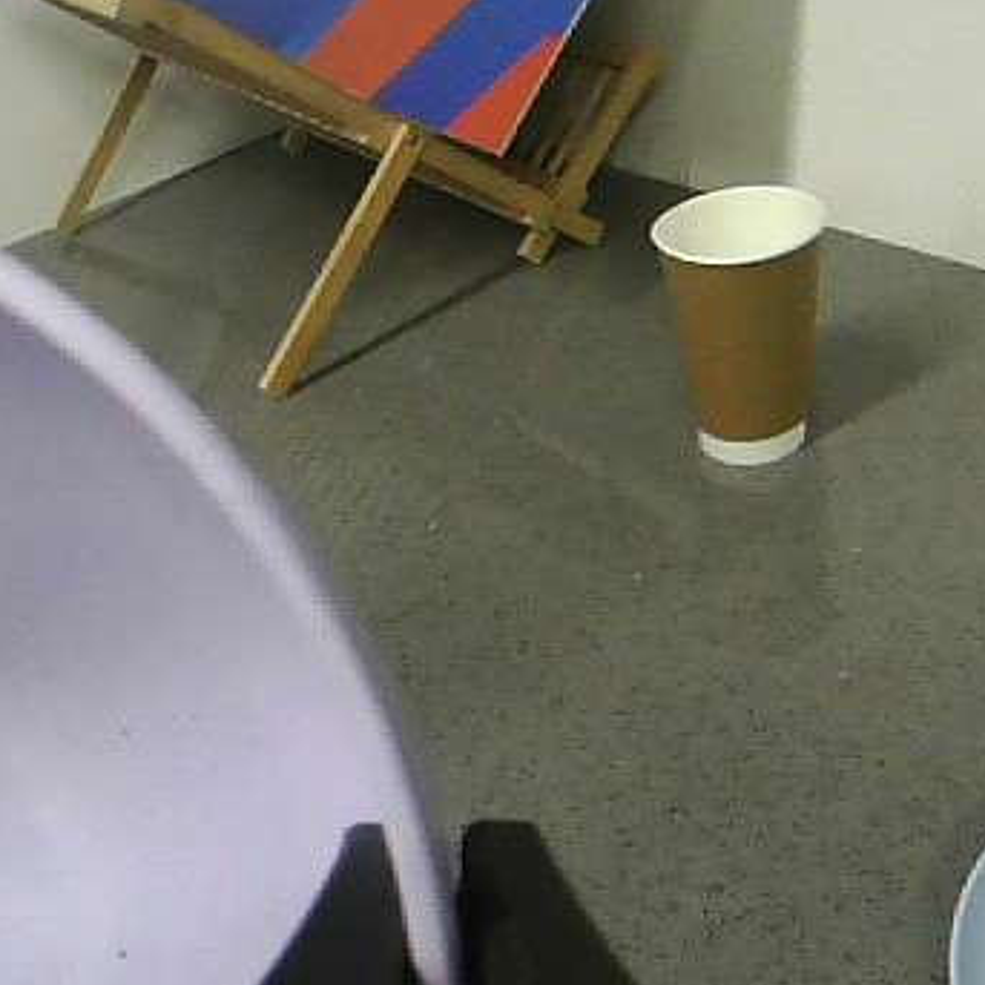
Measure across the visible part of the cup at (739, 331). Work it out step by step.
Physical size ≈ 14.9 cm
Endpoints: (739, 188), (739, 463)
Apparent size = 463 - 188 = 275 px
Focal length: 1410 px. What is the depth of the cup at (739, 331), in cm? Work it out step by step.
Distance = focal length × physical size / apparent size = 1410 × 14.9 / 275 = 76.4 cm
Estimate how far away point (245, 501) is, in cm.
11.0
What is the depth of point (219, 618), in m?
0.138
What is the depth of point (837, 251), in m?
0.971
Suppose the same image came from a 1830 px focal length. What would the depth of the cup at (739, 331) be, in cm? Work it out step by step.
Distance = focal length × physical size / apparent size = 1830 × 14.9 / 275 = 99.2 cm
